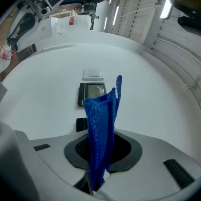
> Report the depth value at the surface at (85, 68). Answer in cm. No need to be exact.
Roughly 28 centimetres from the viewpoint.
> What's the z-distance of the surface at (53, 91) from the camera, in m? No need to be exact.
Roughly 0.18 metres from the viewpoint.
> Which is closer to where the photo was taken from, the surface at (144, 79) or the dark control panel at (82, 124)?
The dark control panel at (82, 124) is nearer.
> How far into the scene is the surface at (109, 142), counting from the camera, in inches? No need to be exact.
About 3 inches from the camera.
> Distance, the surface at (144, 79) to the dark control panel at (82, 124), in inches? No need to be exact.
Estimated: 16 inches.
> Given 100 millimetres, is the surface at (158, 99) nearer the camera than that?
No
